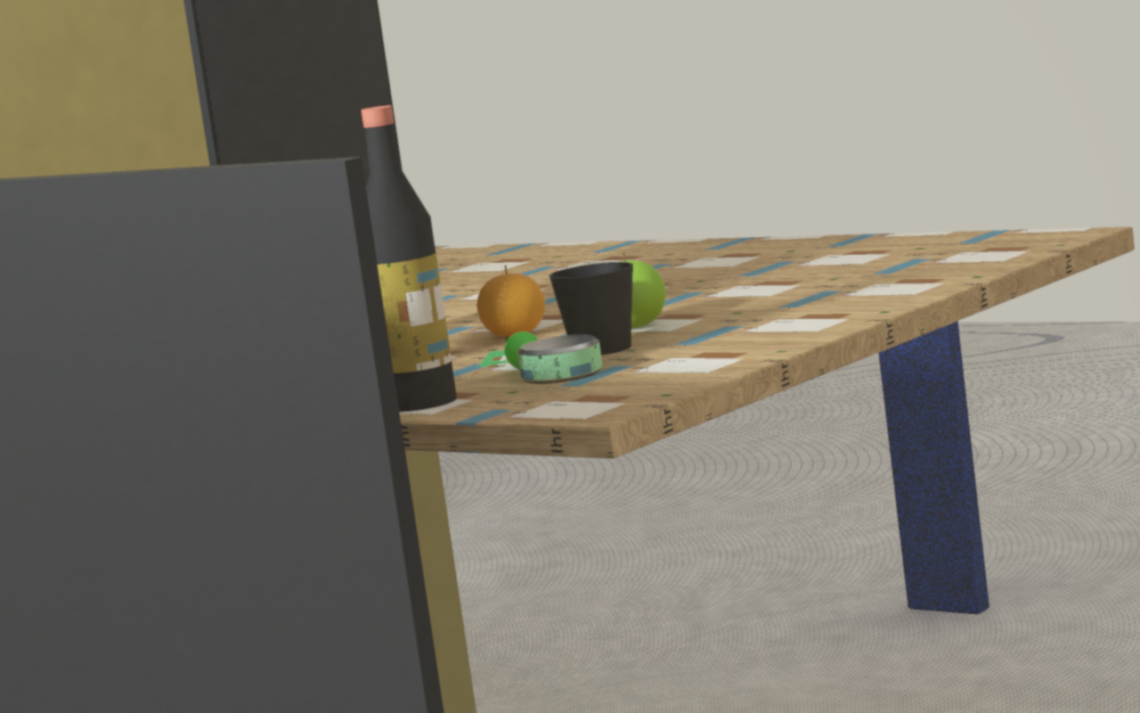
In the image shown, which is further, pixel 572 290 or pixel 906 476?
pixel 906 476

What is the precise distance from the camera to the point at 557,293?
2.752m

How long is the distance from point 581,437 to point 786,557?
297.0cm

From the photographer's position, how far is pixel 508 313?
9.549ft

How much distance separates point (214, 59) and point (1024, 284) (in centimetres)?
95.6

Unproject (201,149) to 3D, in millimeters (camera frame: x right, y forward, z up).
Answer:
(-514, 3607, 289)

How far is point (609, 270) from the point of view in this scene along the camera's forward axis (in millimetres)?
2803

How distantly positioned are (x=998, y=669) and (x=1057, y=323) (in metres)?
3.209

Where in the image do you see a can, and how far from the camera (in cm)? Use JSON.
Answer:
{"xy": [559, 359], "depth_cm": 261.8}

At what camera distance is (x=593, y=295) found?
272.9 centimetres

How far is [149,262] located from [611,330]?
0.633 metres

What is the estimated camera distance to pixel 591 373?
2636mm

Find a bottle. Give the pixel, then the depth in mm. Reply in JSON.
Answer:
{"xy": [407, 274], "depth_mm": 2558}

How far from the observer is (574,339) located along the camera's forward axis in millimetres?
2663

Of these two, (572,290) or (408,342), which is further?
(572,290)

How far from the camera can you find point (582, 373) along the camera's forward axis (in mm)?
2627

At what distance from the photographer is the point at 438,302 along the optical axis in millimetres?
2584

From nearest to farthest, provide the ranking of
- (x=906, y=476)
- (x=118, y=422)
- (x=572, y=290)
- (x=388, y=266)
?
(x=118, y=422)
(x=388, y=266)
(x=572, y=290)
(x=906, y=476)

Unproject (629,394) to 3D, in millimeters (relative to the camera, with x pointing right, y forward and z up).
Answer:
(58, 2515, -37)
